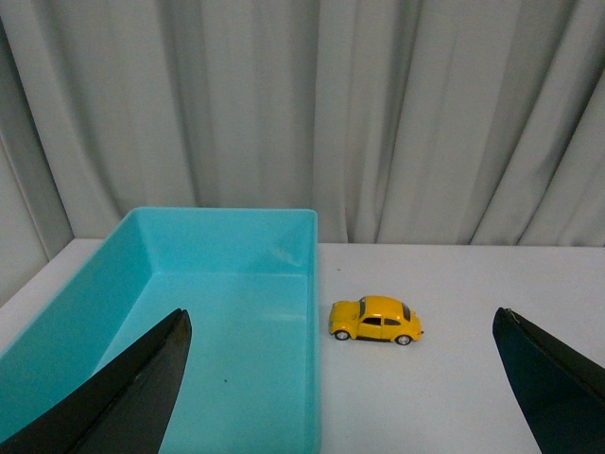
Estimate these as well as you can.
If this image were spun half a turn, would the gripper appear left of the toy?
no
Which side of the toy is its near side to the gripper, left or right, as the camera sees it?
left
